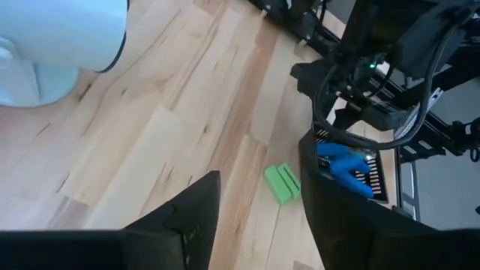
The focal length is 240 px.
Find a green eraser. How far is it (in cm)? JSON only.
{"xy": [274, 179], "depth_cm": 36.5}
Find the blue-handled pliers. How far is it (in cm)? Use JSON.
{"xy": [347, 160], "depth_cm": 38.3}
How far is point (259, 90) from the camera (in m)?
0.43
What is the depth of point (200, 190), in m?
0.08
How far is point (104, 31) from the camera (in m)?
0.20
